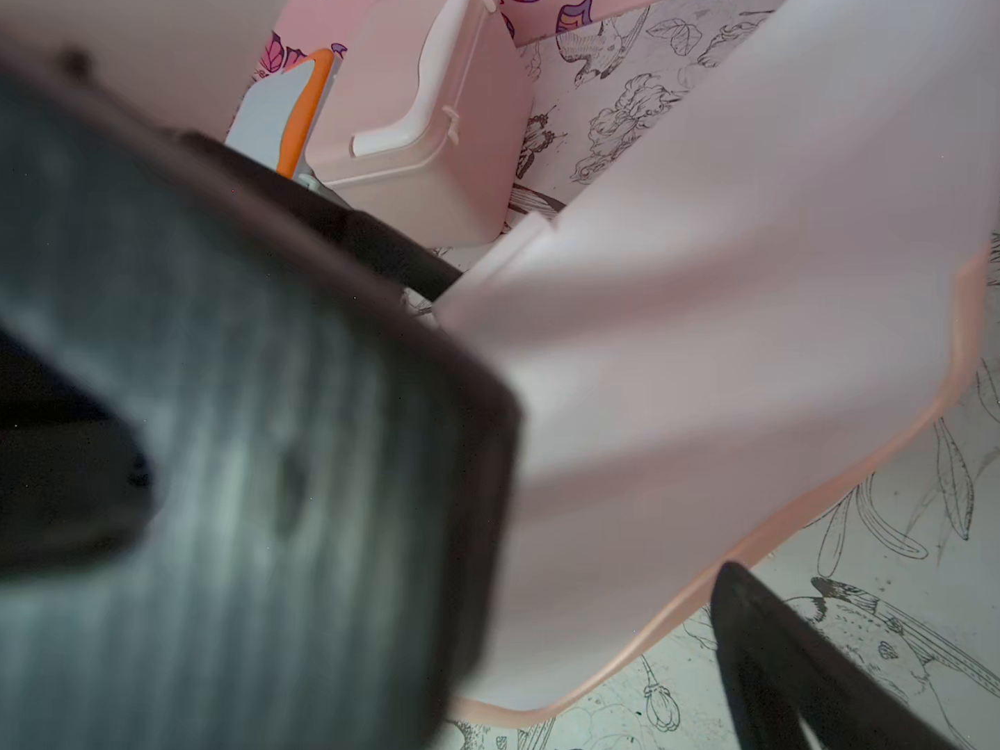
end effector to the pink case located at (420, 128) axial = 34.6 cm.
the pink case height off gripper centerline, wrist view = 5.2 cm up.
